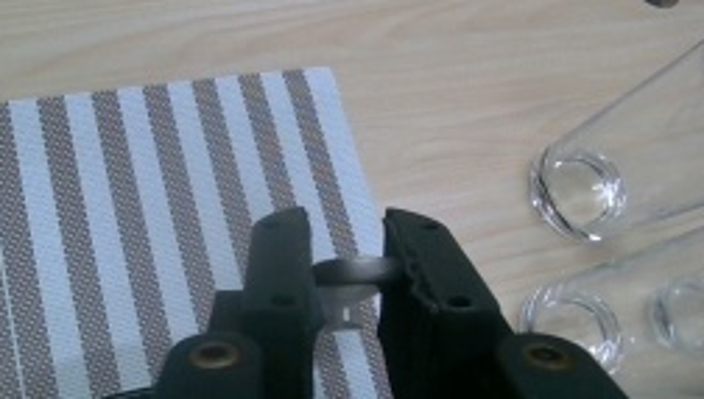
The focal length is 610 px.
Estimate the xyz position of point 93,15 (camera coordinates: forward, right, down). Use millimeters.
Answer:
(272, -120, -86)

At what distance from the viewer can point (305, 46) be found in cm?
30.9

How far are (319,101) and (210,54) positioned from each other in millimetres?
57

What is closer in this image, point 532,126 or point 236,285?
point 236,285

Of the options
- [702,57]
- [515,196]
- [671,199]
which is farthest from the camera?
[515,196]

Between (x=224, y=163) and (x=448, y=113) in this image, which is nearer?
(x=224, y=163)

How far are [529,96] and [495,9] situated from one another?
5.6cm

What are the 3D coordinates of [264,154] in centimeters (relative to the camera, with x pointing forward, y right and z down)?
(27.9, -4.1, -2.1)

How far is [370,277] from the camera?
0.324 ft

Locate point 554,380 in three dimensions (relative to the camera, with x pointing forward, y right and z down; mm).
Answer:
(70, 23, 20)

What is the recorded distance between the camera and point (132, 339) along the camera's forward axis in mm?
231

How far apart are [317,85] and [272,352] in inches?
9.34

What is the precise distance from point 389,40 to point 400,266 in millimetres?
252

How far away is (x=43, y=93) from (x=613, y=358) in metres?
0.258

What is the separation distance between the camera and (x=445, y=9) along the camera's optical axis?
35.0cm

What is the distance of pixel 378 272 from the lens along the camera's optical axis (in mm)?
98

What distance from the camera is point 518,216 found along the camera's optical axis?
1.050 ft

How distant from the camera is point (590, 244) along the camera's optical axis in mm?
331

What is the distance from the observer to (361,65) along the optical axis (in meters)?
0.317

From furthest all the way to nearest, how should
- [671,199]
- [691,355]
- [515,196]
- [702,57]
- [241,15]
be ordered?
[515,196]
[241,15]
[671,199]
[702,57]
[691,355]

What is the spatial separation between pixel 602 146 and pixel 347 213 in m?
0.116

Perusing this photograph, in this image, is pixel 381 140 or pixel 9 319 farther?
pixel 381 140

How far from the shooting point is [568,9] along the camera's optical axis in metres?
0.387
